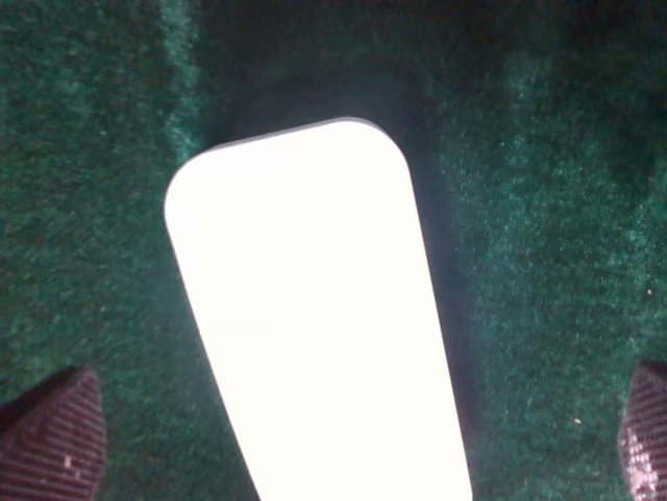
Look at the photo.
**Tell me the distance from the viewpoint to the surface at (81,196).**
188 mm

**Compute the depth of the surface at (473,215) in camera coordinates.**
190 mm

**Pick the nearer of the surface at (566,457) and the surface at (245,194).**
The surface at (245,194)

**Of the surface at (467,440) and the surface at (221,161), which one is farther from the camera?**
The surface at (467,440)

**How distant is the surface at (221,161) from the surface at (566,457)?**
158 mm

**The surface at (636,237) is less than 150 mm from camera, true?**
No

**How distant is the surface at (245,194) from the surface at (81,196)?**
57 mm

